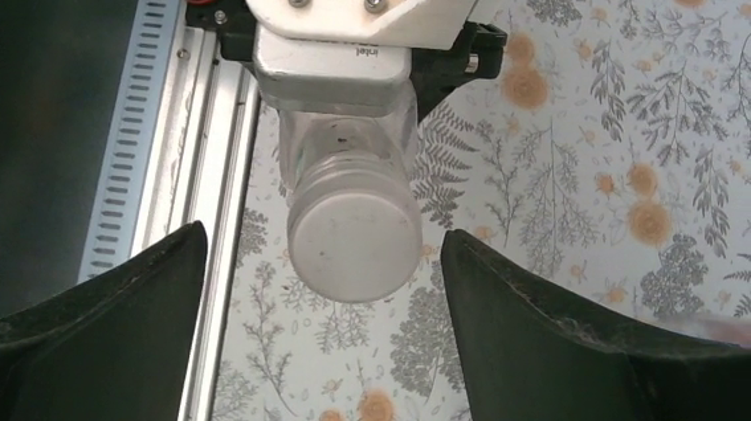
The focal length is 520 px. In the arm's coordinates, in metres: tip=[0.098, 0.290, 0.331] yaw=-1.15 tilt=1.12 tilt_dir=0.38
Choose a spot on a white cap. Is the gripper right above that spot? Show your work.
White cap: pixel (355, 217)
Spot straight below the gripper: (323, 239)
Error right in the image ~ 0.009 m
Error up in the image ~ 0.005 m
Image right, in the arm's axes = (cos(yaw), sin(yaw)) = (cos(-1.15), sin(-1.15)) = (0.408, -0.913)
Image up, in the arm's axes = (-sin(yaw), cos(yaw)) = (0.913, 0.408)
Move = error right * image right + error up * image up = 0.009 * (0.408, -0.913) + 0.005 * (0.913, 0.408) = (0.008, -0.006) m
Target = tip + move = (0.098, 0.290) + (0.008, -0.006) = (0.106, 0.284) m
Length of the move = sqrt(0.008**2 + (-0.006)**2) = 0.010 m
Lined up (within 0.02 m)? 0.010 < 0.02, so yes
